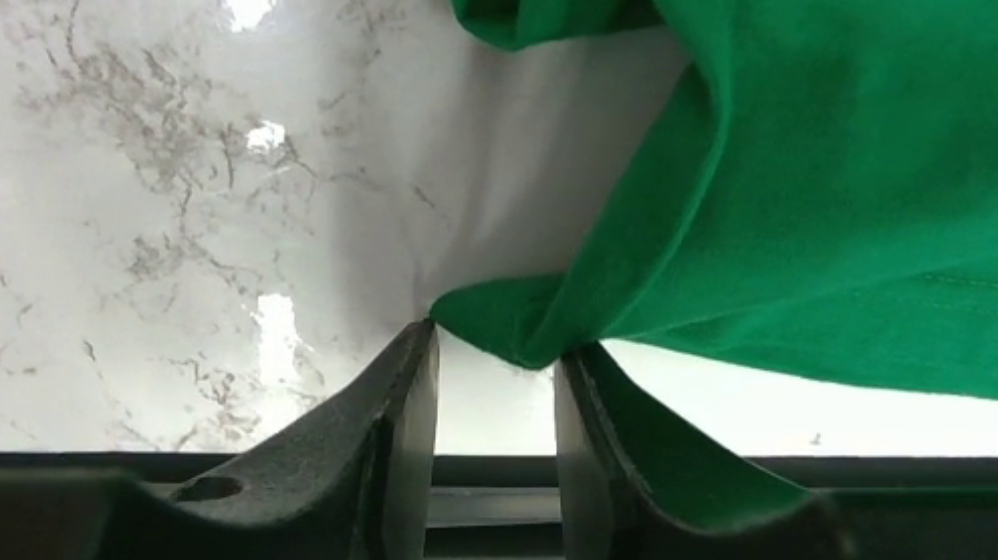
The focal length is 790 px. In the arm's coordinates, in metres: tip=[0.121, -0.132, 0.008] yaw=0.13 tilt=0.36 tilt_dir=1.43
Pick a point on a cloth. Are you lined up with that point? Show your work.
Cloth: at (876, 194)
Going straight down, the gripper lands at: (490, 342)
Gap right in the picture ≈ 0.062 m
Gap up in the picture ≈ 0.033 m
Picture right, in the arm's axes = (cos(yaw), sin(yaw)) = (cos(0.13), sin(0.13)) = (0.992, 0.130)
Picture up, in the arm's axes = (-sin(yaw), cos(yaw)) = (-0.130, 0.992)
Move = gap right × picture right + gap up × picture up = 0.062 × (0.992, 0.130) + 0.033 × (-0.130, 0.992) = (0.057, 0.041) m
Target = tip + move = (0.121, -0.132) + (0.057, 0.041) = (0.178, -0.091) m
Distance to move = √(0.057² + 0.041²) = 0.070 m
Lined up (within 0.02 m)? 0.070 ≥ 0.02, so no
